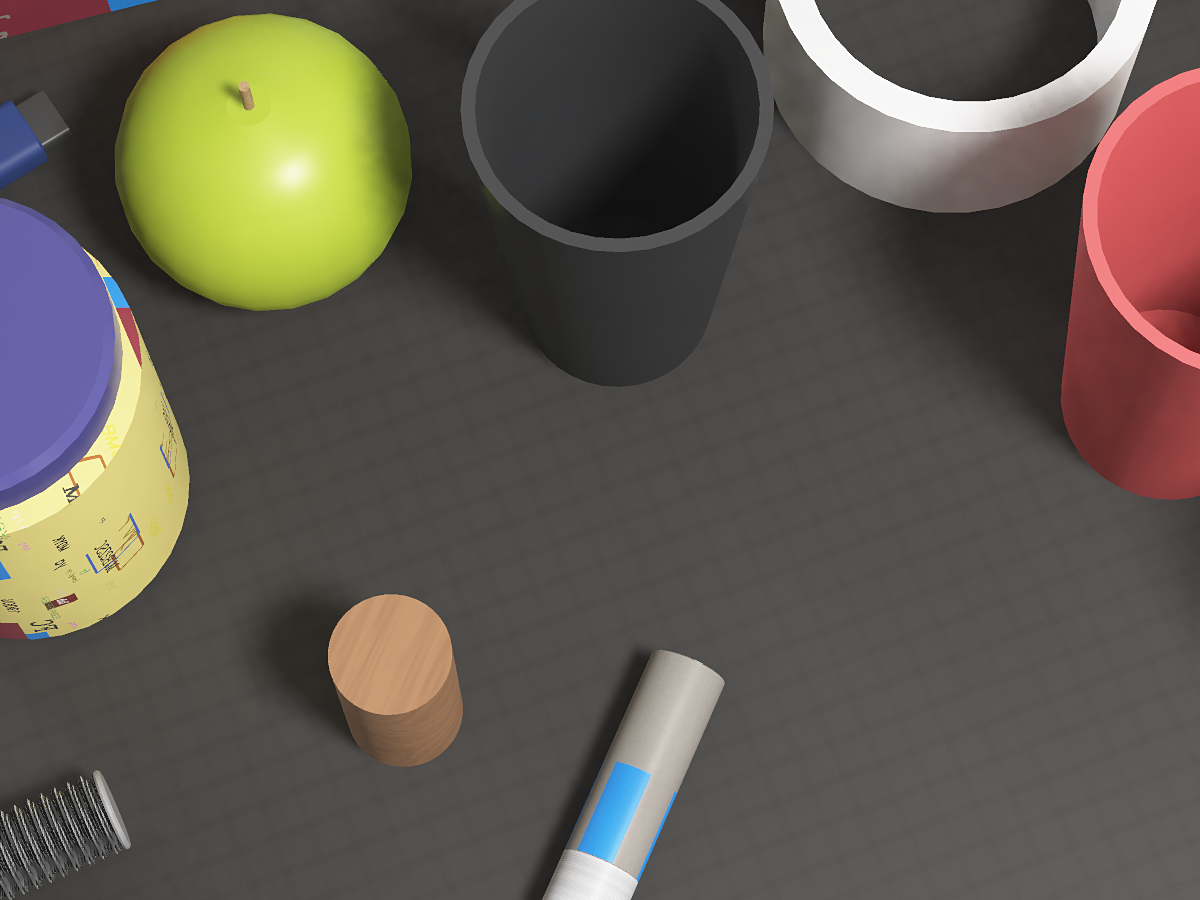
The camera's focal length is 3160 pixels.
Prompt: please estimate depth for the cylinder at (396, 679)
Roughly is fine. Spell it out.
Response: six hundred eighty-six millimetres

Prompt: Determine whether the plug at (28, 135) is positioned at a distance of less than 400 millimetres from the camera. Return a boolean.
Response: false

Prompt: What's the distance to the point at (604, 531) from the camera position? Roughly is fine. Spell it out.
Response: seven hundred forty-nine millimetres

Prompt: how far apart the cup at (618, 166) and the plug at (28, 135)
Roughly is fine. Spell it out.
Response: one hundred forty-six millimetres

